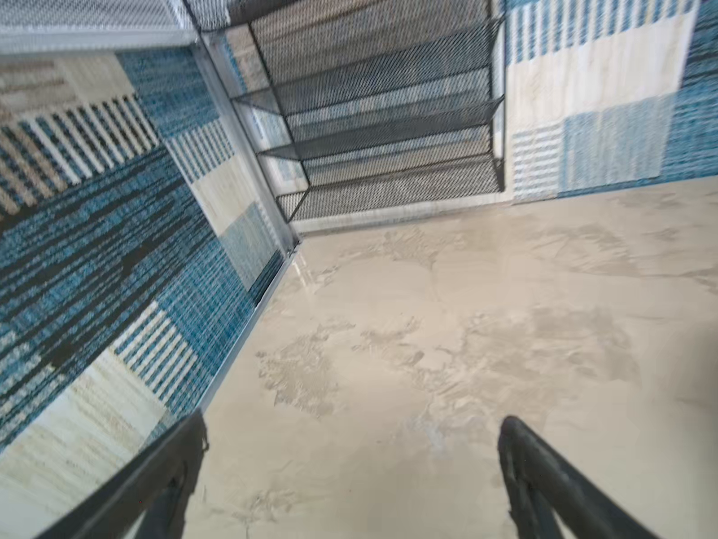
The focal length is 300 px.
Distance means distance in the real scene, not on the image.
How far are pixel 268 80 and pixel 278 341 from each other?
0.388m

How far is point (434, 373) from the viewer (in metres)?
0.306

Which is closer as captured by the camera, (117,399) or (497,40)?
(117,399)

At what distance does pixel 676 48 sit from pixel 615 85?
6.5cm

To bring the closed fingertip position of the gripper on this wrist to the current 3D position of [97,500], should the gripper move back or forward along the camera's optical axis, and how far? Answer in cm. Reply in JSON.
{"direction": "back", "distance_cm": 3.3}

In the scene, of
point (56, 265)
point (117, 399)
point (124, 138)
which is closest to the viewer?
point (56, 265)

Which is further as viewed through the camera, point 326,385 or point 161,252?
point 161,252

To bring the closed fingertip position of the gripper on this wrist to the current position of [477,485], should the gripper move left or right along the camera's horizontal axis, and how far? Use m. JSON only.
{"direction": "right", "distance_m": 0.090}

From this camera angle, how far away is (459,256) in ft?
1.434

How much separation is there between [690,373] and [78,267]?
21.92 inches

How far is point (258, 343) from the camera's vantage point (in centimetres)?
41.1

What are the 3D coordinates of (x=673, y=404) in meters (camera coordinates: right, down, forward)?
(0.234, 0.094, 0.235)

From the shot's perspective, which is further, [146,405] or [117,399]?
[146,405]

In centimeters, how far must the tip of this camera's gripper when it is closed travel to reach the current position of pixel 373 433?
20.4

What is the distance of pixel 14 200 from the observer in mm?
258

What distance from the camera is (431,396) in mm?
289

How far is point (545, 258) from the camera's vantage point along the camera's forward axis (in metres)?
0.386

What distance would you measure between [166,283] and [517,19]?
0.570 meters

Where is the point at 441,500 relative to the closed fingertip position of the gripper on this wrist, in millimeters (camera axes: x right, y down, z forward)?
(64, 110, 132)

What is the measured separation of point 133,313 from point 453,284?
392 millimetres

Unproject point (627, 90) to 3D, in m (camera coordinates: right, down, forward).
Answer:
(0.369, -0.230, 0.420)

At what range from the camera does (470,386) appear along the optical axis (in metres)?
0.287

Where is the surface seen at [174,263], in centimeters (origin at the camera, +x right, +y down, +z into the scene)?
(-25.3, -0.7, 40.5)

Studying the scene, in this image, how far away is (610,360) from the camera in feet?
0.888

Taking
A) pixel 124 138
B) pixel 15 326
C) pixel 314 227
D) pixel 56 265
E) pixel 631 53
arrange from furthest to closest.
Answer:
pixel 314 227
pixel 631 53
pixel 124 138
pixel 56 265
pixel 15 326

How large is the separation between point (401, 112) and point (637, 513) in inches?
19.30

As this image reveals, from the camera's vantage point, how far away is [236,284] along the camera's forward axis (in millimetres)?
516
